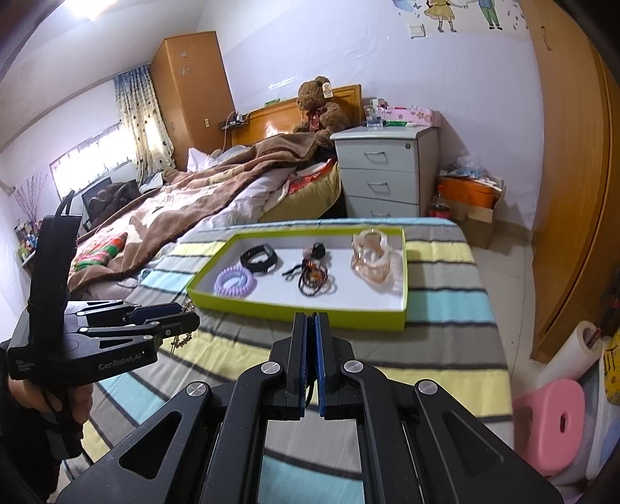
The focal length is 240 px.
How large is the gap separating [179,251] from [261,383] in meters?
0.504

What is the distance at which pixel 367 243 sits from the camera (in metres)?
0.293

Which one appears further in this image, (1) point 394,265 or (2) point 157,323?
(1) point 394,265

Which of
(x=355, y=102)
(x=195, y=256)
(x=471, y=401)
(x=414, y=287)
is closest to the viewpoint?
(x=471, y=401)

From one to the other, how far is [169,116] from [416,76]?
7.829 ft

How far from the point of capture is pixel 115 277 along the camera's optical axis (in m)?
0.545

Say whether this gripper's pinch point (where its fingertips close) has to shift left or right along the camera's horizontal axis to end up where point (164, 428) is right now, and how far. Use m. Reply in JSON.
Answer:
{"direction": "left", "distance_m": 0.044}

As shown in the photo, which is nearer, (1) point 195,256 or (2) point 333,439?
(2) point 333,439

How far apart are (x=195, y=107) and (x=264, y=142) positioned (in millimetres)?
1262

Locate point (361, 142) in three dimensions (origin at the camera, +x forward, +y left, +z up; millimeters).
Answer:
(910, -226, 503)

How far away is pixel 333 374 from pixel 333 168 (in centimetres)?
114.6

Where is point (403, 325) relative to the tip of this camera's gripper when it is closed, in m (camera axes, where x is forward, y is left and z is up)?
(0.082, -0.091, -0.026)

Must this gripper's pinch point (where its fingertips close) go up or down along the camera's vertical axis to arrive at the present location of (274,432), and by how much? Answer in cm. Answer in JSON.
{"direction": "down", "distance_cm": 10.8}

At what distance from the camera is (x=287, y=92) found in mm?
1526

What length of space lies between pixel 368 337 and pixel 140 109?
3096 millimetres

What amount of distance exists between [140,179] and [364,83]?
8.076ft

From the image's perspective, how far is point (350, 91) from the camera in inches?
44.67

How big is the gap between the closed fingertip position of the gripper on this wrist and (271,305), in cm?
12.3

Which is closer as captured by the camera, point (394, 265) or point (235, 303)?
point (235, 303)

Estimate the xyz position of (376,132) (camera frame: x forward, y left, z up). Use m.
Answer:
(0.878, -0.291, 0.545)

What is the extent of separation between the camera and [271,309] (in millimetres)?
251

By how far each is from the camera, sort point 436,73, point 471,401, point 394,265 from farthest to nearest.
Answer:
1. point 436,73
2. point 394,265
3. point 471,401

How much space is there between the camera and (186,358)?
240mm

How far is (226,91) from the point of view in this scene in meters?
1.866

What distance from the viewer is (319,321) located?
0.356 ft

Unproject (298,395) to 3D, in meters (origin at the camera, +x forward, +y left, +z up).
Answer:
(0.068, 0.003, -0.043)

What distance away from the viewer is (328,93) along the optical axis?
103.5 centimetres
